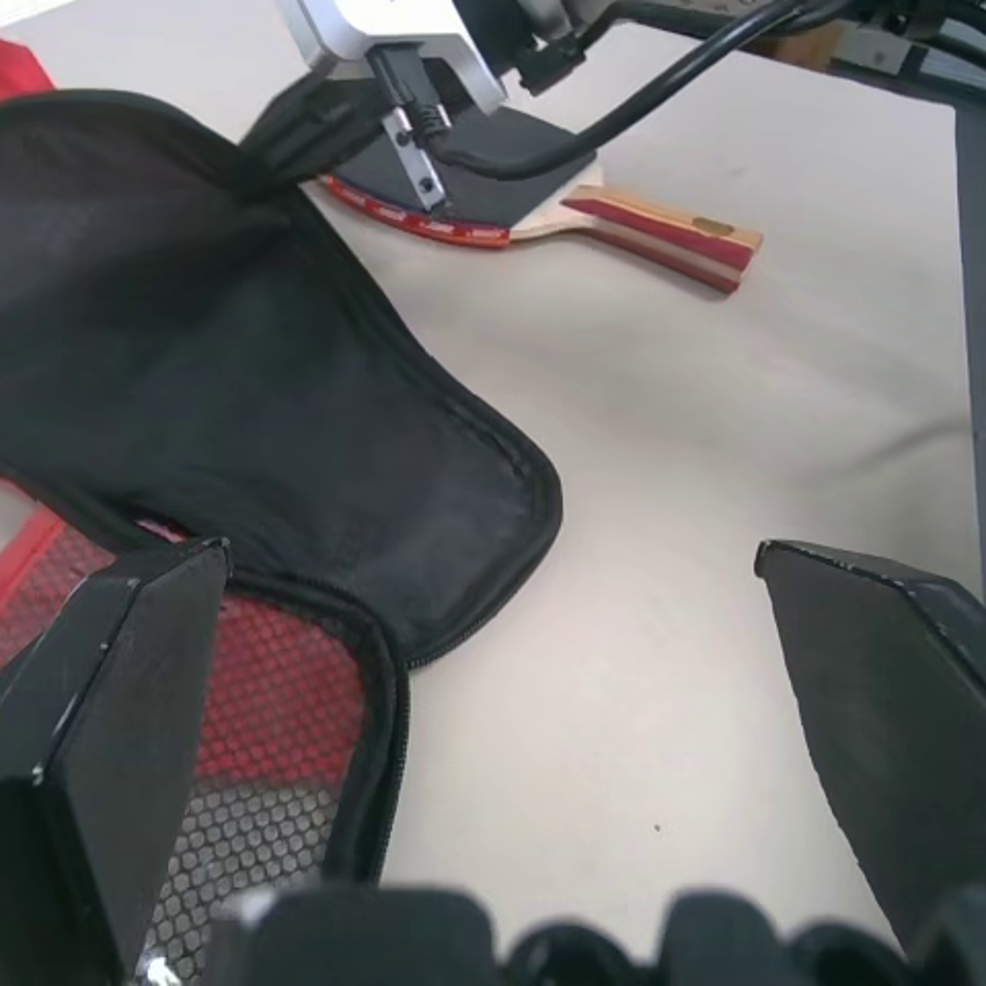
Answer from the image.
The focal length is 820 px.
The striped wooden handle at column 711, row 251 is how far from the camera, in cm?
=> 38.6 centimeters
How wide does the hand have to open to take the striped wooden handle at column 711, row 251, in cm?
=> 2.5 centimeters
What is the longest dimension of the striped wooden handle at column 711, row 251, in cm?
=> 8.0 centimeters
